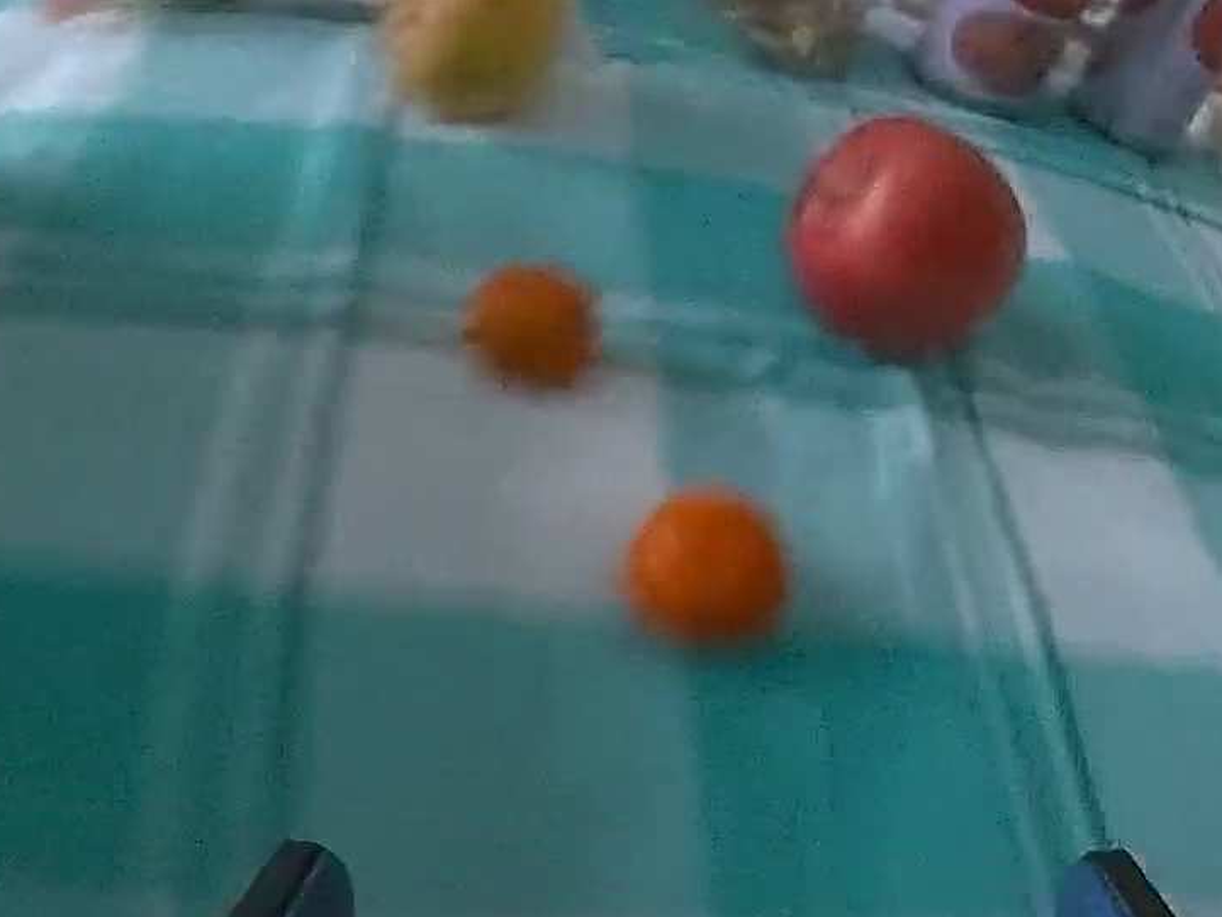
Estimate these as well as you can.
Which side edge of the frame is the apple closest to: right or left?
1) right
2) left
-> 1)
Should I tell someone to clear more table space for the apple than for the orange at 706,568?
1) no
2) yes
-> 2)
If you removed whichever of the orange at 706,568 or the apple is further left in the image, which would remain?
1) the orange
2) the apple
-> 2)
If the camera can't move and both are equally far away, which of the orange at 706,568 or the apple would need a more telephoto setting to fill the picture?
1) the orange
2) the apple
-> 1)
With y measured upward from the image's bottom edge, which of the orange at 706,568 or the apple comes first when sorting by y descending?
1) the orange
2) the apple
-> 2)
